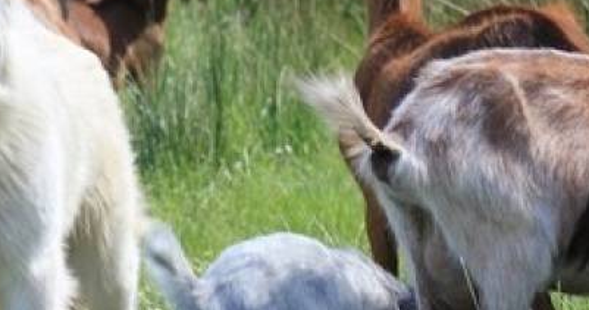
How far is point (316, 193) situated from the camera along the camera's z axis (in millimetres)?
12572

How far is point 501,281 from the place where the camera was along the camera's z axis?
302 inches

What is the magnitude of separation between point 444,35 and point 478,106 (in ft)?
6.81

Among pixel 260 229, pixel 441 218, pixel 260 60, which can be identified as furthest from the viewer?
pixel 260 60

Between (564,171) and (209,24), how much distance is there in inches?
333

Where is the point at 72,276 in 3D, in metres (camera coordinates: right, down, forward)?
(-0.73, 0.40, 9.58)

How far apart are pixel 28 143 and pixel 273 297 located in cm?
113

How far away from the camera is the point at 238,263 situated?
8089 mm

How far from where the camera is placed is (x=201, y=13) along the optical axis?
1688cm

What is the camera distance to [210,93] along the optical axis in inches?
543

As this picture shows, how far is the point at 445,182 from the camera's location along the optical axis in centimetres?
777

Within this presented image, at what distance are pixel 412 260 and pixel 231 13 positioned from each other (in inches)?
343

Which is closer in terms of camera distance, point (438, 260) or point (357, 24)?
point (438, 260)

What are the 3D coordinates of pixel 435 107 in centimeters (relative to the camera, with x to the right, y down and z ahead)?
(38, -13, 791)

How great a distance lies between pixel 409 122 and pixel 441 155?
0.18 metres

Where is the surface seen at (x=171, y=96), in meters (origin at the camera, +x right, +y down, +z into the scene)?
(-0.58, -0.28, 13.84)

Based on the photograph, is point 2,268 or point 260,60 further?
point 260,60

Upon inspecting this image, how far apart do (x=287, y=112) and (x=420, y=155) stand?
6171 mm

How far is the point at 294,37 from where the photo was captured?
49.8 feet

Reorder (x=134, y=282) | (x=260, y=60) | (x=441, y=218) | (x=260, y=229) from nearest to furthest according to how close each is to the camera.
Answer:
(x=441, y=218) < (x=134, y=282) < (x=260, y=229) < (x=260, y=60)

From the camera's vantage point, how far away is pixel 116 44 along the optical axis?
49.2 feet

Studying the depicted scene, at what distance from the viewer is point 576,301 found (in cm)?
1016

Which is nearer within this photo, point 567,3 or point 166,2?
point 567,3
